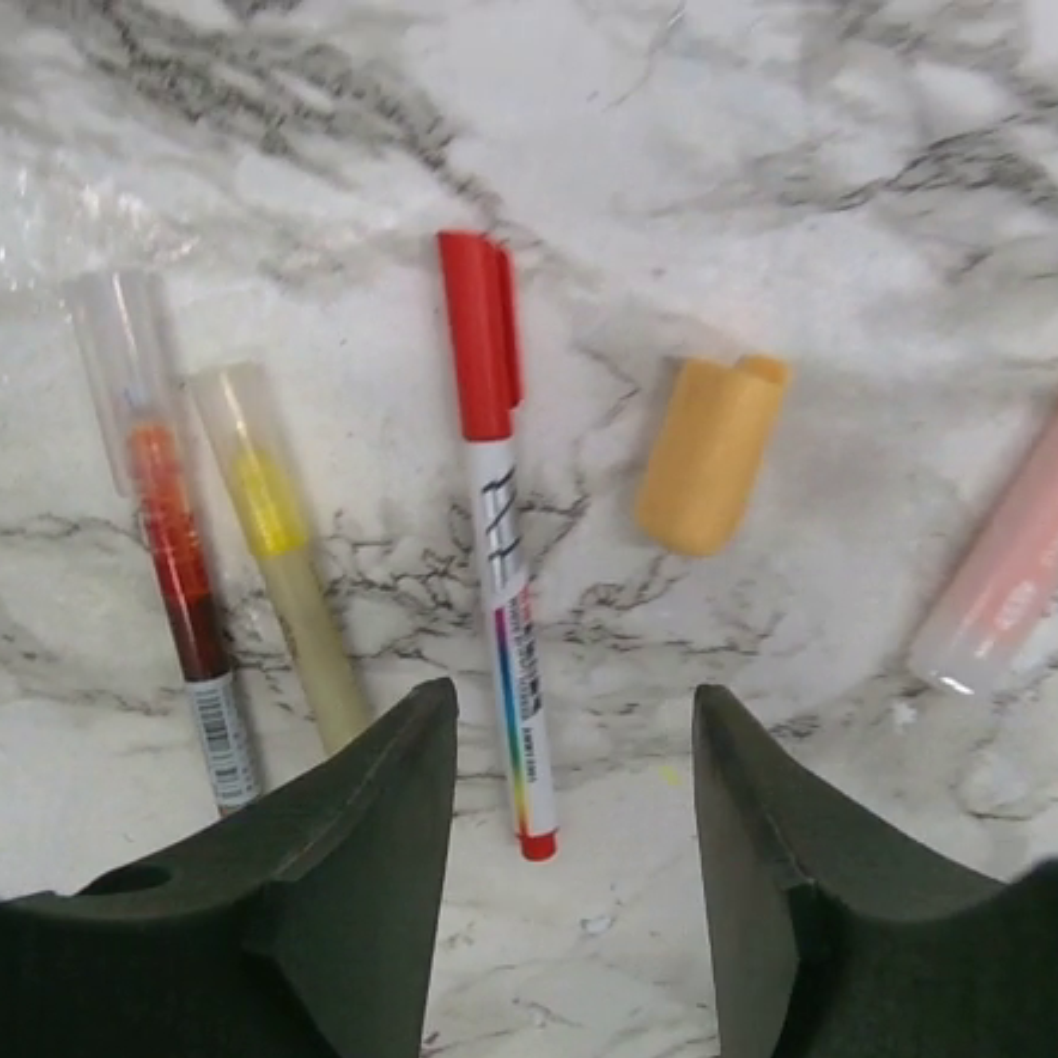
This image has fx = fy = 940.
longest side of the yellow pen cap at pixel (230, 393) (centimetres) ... 4.0
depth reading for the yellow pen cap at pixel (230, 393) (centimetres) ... 19.3
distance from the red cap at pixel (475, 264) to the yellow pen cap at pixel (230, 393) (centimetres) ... 5.8
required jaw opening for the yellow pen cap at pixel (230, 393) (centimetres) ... 1.3
